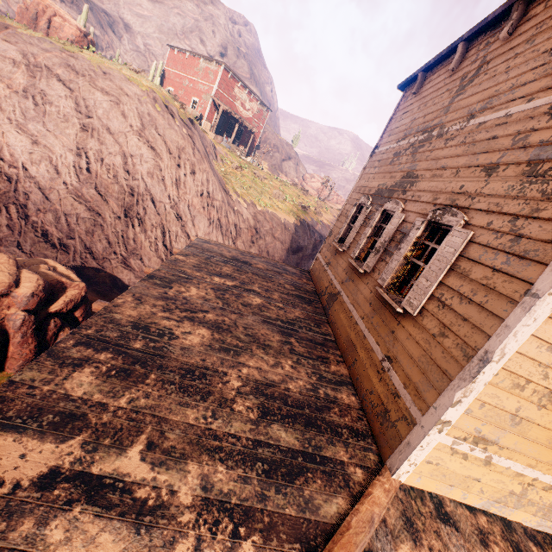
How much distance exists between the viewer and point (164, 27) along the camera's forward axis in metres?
53.4

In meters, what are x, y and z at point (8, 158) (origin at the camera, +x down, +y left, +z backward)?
(-4.71, 10.72, -11.05)

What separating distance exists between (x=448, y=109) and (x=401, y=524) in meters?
7.05

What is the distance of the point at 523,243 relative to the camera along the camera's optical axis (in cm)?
297

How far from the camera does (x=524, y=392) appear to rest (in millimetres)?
2916

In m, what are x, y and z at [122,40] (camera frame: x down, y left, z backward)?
(-40.85, 26.76, -47.97)

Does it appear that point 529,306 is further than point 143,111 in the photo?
No

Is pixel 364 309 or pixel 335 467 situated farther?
pixel 364 309

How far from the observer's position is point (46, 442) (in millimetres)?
2482

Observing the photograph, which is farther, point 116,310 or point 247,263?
point 247,263

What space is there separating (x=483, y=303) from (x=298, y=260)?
19506 mm

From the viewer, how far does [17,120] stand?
38.3 ft

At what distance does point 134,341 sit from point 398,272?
4.50 m

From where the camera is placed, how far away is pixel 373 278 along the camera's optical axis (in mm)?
5766

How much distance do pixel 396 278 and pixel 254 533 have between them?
4174mm

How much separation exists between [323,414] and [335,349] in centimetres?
200

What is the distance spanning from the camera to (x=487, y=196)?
12.3ft

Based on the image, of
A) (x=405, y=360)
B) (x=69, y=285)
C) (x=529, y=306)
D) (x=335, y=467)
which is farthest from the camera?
(x=69, y=285)

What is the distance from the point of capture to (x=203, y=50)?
5494cm

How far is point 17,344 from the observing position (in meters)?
6.48

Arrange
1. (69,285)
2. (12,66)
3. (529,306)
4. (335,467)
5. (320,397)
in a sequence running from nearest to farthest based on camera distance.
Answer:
(529,306), (335,467), (320,397), (69,285), (12,66)

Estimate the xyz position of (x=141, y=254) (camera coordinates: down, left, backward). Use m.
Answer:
(-1.05, 6.39, -13.15)

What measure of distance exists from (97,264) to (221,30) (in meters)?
69.9
